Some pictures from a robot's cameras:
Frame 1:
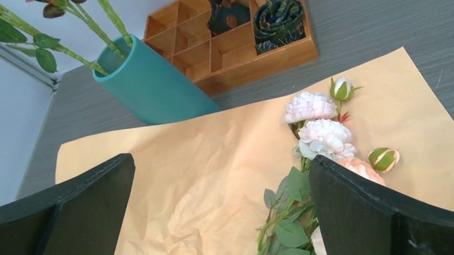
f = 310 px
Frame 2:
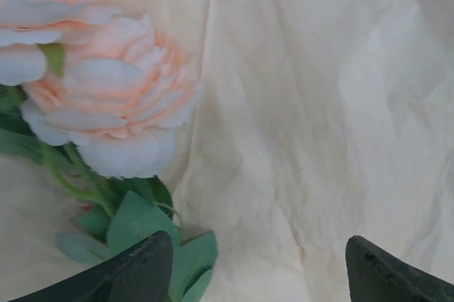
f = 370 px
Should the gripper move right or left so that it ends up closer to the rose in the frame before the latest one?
right
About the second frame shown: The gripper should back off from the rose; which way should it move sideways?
right
